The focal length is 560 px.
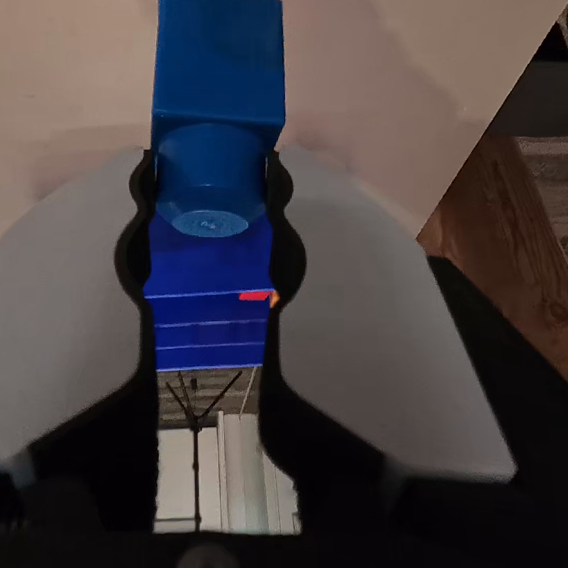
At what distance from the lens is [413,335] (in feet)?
0.275

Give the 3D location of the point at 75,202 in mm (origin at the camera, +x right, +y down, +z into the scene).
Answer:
(-39, -16, 99)

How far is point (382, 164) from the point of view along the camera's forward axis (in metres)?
0.499

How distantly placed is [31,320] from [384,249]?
0.058m

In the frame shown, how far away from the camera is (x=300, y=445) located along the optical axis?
7.6cm

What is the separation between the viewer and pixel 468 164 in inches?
34.77

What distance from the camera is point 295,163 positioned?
11.6 centimetres

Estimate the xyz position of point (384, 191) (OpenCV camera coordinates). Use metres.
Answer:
(0.093, -0.094, 0.539)

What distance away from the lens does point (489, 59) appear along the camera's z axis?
0.395 meters

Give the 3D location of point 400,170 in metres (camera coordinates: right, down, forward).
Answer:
(0.102, -0.108, 0.509)

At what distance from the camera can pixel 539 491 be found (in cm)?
6.9

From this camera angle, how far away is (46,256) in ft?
0.288

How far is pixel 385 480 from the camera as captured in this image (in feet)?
0.227
